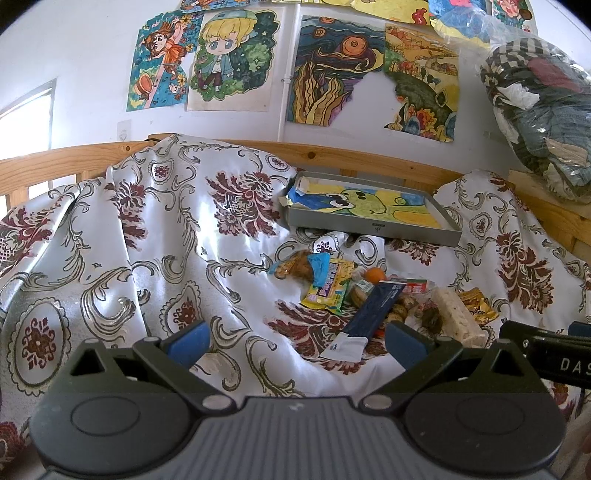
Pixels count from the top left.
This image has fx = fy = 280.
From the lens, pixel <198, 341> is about 11.7 centimeters away.
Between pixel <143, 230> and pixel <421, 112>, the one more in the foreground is pixel <143, 230>.
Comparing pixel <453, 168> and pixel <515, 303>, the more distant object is pixel <453, 168>.
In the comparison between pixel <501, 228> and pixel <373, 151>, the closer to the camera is pixel <501, 228>.
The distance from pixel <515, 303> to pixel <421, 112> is 63.9 centimeters.
